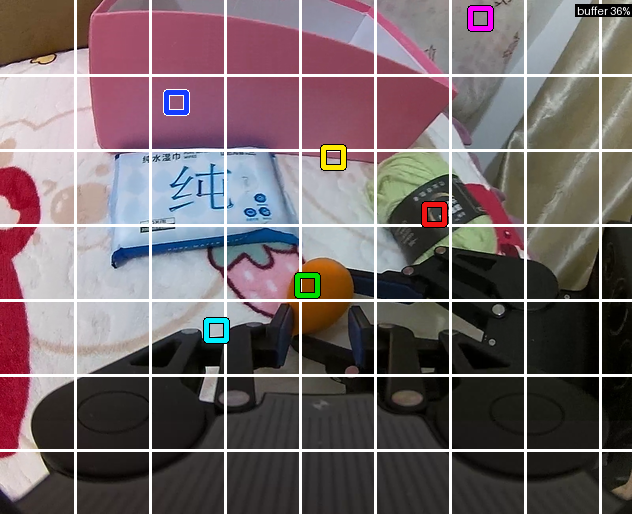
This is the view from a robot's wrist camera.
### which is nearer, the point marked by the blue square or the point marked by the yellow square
point marked by the blue square

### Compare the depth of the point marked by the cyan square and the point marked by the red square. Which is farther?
point marked by the red square

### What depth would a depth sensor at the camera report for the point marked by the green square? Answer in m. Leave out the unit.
0.161

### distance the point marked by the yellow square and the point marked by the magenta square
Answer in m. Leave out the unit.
0.413

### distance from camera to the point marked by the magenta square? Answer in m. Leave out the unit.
0.336

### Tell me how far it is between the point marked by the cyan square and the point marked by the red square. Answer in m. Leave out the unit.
0.166

